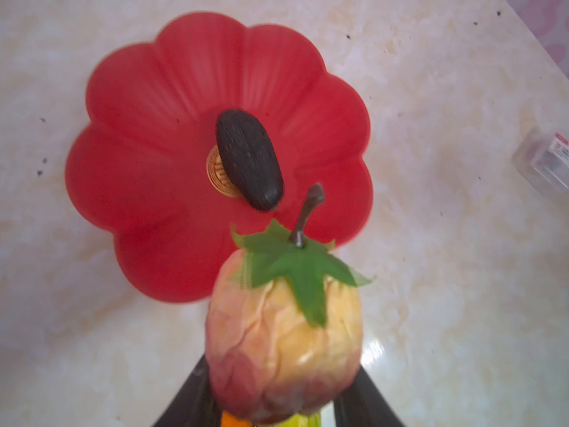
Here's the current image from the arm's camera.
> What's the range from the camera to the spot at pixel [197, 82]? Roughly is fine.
about 24 centimetres
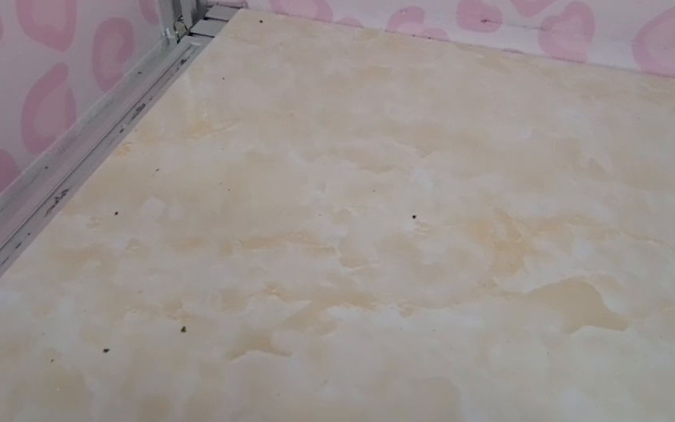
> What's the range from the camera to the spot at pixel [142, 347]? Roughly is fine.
about 23 centimetres
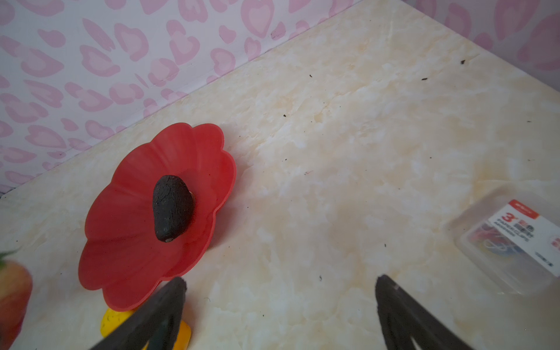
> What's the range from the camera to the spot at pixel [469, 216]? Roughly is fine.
about 19 centimetres
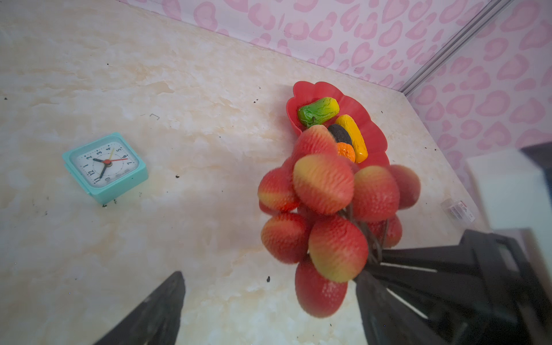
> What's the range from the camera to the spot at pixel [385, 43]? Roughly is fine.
about 63 centimetres
